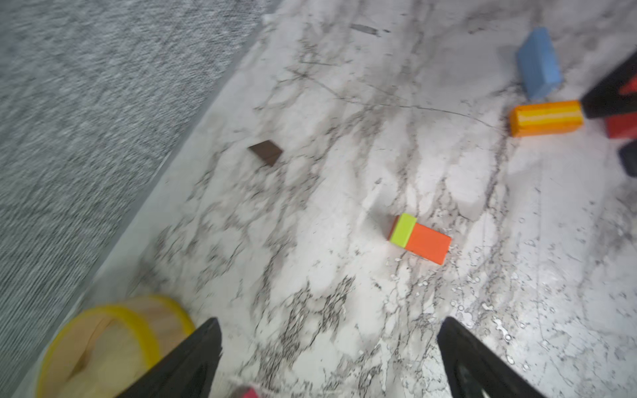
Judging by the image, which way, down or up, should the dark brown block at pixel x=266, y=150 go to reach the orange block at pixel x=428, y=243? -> down
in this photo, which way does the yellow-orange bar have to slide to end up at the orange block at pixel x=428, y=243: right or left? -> left
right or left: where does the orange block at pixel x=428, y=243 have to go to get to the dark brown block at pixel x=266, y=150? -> left
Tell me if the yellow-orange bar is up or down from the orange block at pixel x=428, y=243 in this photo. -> up
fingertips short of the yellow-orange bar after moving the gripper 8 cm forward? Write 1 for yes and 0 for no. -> 1
